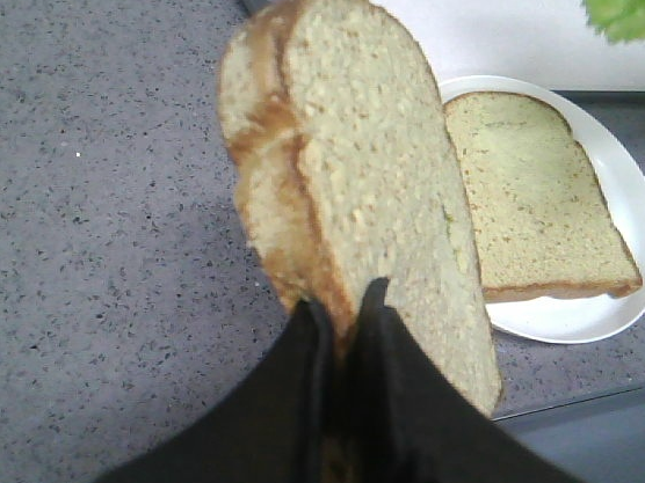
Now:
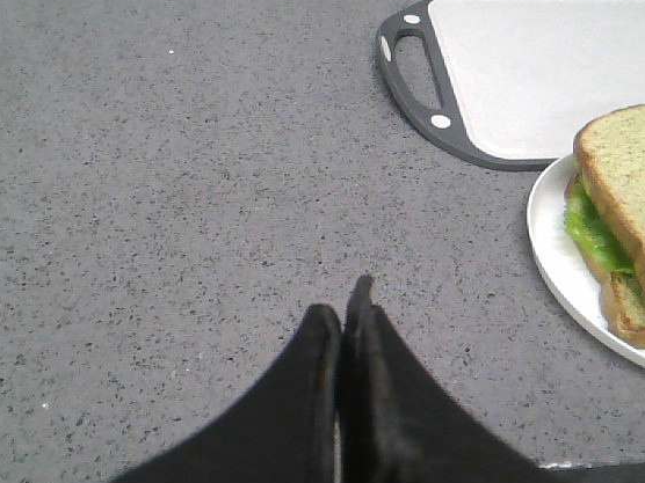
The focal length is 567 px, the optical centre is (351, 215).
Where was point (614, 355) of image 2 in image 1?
hidden
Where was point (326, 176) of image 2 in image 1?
[156, 101]
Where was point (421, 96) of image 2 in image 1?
out of view
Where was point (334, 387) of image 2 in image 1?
on the gripper
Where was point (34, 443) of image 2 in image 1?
out of view
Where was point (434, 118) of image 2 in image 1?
hidden
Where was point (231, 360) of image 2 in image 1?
[35, 348]
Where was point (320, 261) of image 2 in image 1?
[149, 214]
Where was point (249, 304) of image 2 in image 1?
[57, 273]
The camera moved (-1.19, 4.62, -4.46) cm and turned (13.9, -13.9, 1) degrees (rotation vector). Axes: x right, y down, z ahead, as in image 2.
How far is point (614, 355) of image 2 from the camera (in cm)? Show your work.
In image 1: hidden, so can't triangulate
Estimated depth ≈ 31.6 cm
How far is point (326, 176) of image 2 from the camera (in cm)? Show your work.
In image 1: (156, 101)
Lens distortion: small
Corrected for the turn = (156, 101) rotated by (-13.9, 13.9, -1) degrees = (303, 245)
Disparity in y = 245 − 176 = 69 px
Pixels from centre = 245 − 215 = 30 px
Depth = (focal length × move down − pixels from centre × move ahead) ÷ disparity = (567 × 4.62 − 30 × (-4.46)) ÷ 69 = (2619.54 − (-133.8)) ÷ 69 = 2753.34 ÷ 69 = 39.9 cm
